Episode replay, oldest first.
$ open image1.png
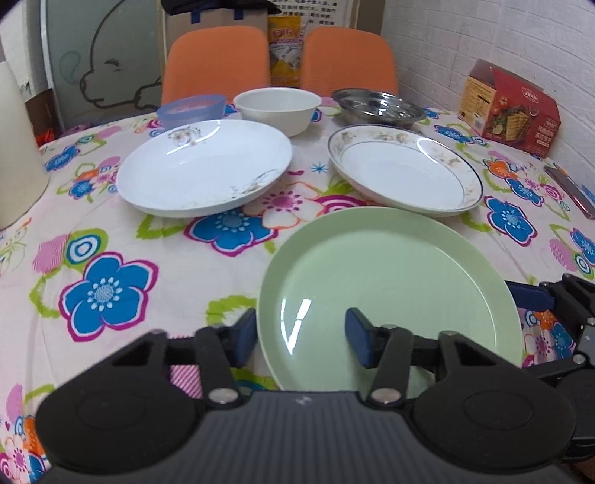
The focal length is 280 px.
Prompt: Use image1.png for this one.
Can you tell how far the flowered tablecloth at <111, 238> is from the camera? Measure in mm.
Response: 203 mm

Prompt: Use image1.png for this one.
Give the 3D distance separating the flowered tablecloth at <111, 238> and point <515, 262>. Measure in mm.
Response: 383 mm

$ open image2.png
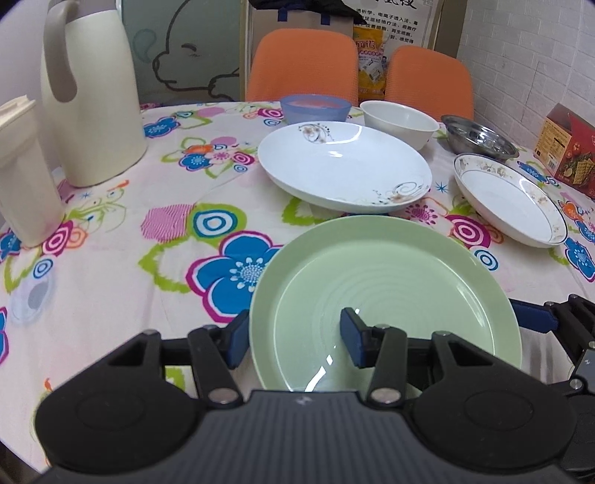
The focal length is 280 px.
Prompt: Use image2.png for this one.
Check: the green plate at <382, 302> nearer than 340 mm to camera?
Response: Yes

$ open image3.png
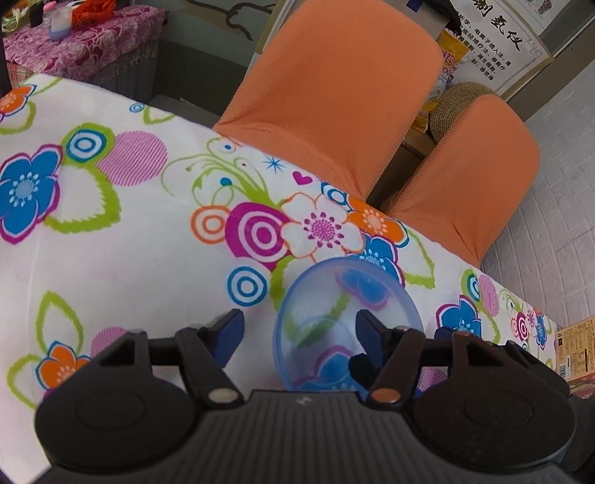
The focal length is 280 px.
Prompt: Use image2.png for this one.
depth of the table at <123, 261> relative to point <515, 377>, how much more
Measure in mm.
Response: 133 mm

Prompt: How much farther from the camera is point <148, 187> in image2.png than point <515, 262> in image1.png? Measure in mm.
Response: 41 mm

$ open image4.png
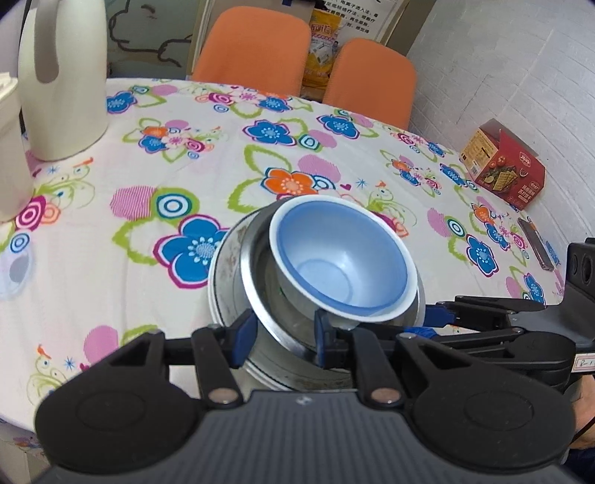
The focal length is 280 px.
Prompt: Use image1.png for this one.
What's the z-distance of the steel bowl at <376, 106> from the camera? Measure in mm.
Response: 397 mm

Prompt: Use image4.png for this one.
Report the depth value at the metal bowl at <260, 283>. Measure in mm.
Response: 162 mm

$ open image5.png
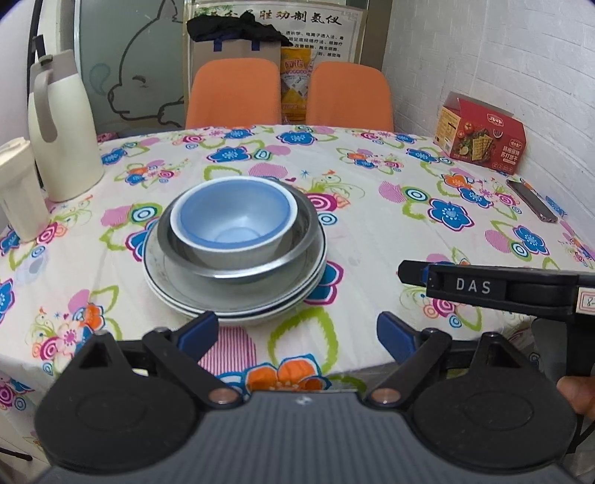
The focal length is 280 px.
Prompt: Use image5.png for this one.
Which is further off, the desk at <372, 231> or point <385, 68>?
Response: Point <385, 68>

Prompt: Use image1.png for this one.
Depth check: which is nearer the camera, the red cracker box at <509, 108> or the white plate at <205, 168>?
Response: The white plate

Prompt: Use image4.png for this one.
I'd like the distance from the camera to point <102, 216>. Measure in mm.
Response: 220 mm

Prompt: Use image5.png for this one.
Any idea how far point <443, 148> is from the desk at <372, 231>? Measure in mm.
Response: 464 mm

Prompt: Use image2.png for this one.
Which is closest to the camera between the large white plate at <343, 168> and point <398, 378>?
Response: Point <398, 378>

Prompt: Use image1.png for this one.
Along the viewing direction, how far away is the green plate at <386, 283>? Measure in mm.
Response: 193 mm

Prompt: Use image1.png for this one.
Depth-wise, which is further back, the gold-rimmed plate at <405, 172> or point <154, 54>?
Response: Point <154, 54>

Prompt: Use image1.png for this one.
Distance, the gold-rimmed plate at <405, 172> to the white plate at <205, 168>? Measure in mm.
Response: 232 mm

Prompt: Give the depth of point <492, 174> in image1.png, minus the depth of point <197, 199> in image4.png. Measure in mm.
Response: 69 mm

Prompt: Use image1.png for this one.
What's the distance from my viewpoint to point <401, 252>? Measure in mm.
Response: 215 mm

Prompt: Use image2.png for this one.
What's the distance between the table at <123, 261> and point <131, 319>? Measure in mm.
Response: 58 mm

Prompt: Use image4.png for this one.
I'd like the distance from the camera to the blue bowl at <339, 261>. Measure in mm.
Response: 220 mm

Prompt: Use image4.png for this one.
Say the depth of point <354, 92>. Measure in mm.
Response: 907 mm

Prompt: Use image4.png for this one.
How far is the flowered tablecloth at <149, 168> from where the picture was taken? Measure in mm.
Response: 278 mm

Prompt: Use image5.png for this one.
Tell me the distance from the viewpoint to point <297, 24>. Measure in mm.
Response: 1105 mm

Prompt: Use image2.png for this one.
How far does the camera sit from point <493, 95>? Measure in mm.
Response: 838 mm

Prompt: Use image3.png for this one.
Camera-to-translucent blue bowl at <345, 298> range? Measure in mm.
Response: 199 mm

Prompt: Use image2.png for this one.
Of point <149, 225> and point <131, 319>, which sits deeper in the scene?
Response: Point <149, 225>

